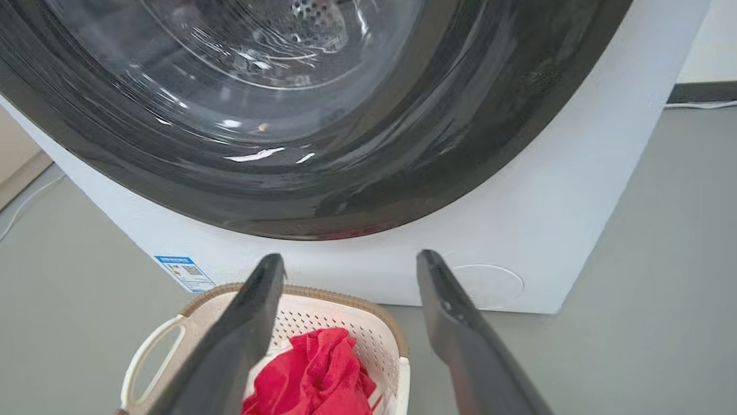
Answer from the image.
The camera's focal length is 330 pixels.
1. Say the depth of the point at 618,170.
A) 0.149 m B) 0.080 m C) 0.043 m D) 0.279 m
D)
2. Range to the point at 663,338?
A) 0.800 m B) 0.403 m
B)
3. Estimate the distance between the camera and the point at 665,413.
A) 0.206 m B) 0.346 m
B)
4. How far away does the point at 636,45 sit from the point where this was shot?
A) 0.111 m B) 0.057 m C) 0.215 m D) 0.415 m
C)
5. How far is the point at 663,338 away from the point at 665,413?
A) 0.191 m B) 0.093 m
B)
